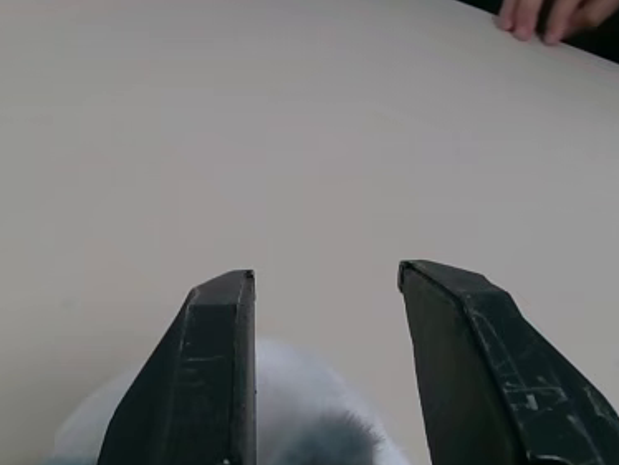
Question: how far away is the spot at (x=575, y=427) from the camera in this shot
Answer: 6.6 centimeters

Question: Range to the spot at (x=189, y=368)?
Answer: 7.1 centimeters

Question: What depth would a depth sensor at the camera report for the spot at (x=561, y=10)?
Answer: 53.7 centimeters

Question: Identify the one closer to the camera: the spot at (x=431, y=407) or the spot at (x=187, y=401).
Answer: the spot at (x=187, y=401)

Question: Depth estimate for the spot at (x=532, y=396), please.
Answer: 6.8 centimeters

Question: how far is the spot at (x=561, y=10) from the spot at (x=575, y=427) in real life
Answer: 54.3 centimeters

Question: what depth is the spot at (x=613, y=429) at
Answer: 6.6 centimeters

